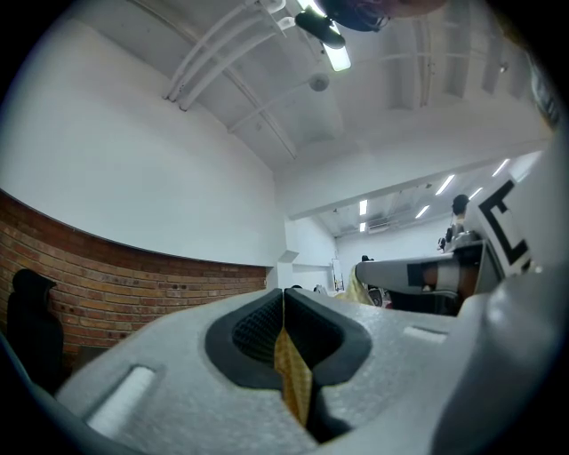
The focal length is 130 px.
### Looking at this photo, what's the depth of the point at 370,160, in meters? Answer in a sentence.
From where the picture was taken, the point at 370,160 is about 1.56 m away.

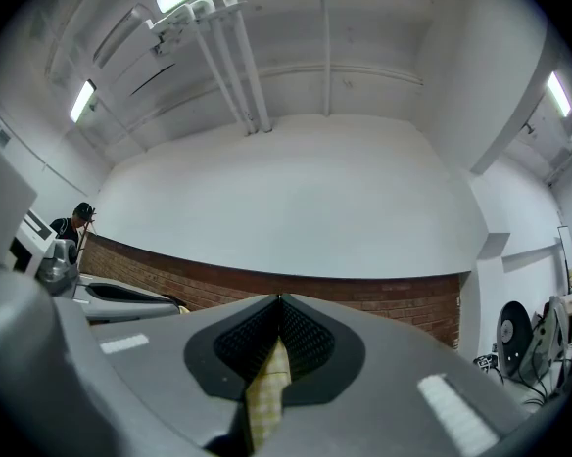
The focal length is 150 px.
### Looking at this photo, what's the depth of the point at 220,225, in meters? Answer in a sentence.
From where the picture was taken, the point at 220,225 is about 1.02 m away.

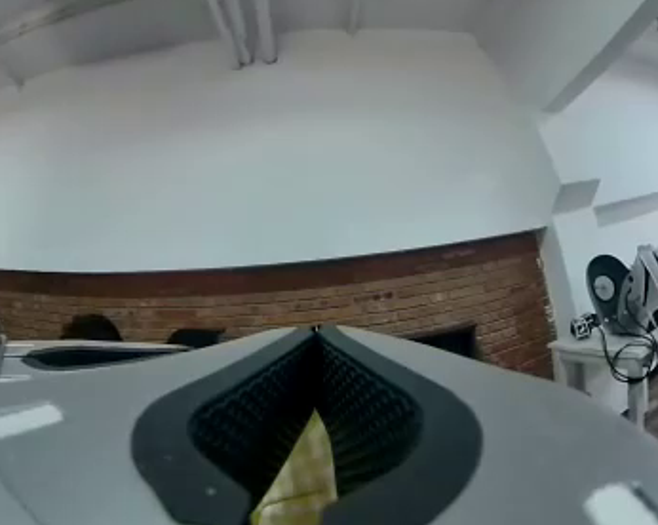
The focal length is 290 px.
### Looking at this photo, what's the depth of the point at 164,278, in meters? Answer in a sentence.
From where the picture was taken, the point at 164,278 is about 1.57 m away.

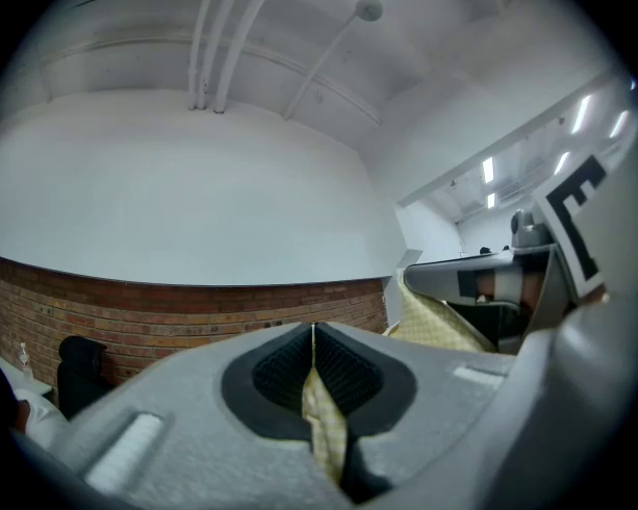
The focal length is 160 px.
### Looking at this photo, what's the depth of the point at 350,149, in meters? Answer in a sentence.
From where the picture was taken, the point at 350,149 is about 1.79 m away.

